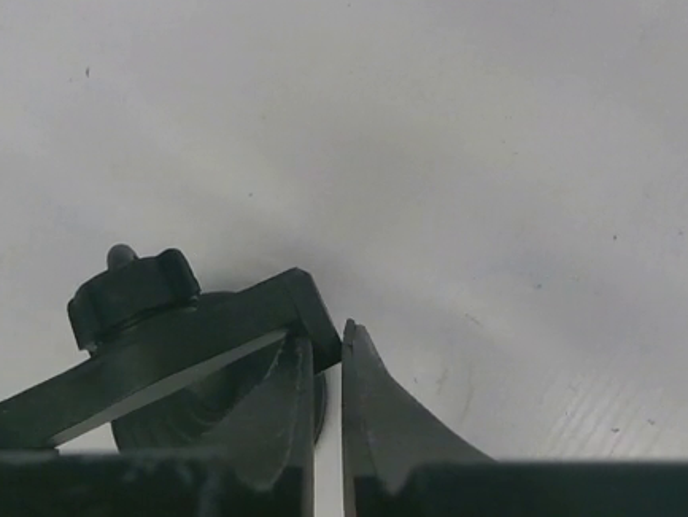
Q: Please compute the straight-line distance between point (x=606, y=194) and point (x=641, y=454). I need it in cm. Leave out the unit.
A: 12.7
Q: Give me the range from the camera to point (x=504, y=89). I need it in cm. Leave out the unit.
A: 33.7
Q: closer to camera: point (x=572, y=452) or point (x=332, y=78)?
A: point (x=572, y=452)
